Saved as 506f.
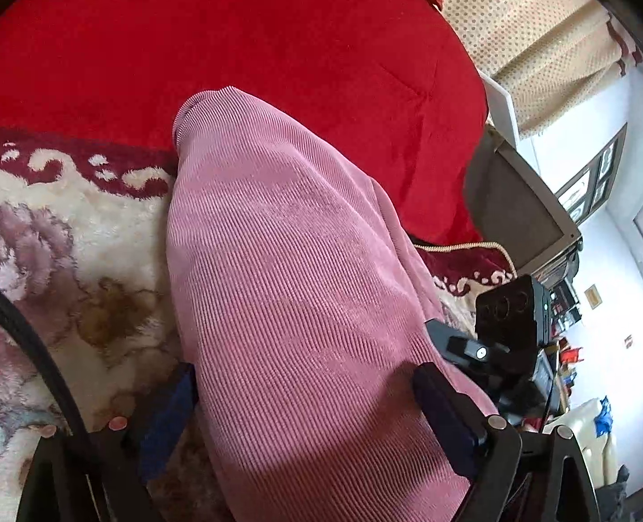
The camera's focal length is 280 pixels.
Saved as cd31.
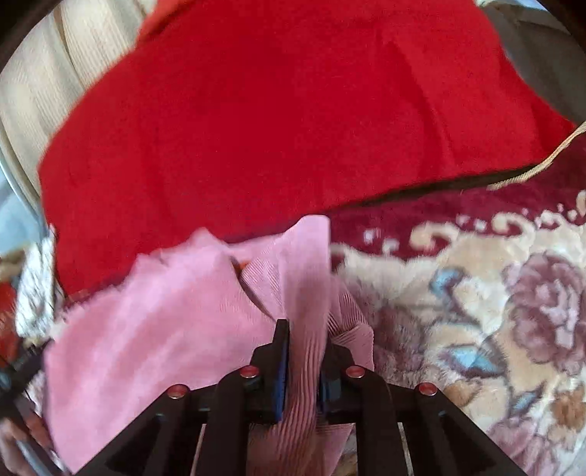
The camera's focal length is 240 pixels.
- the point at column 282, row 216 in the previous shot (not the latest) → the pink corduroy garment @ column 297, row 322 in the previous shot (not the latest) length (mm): 55
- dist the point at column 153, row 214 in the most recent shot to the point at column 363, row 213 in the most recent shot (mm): 361
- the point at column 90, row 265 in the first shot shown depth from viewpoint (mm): 128
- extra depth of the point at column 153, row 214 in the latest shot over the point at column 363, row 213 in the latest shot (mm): 125
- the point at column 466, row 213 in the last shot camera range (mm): 207
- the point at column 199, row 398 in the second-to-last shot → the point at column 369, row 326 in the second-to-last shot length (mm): 80
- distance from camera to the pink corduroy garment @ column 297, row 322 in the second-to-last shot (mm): 107
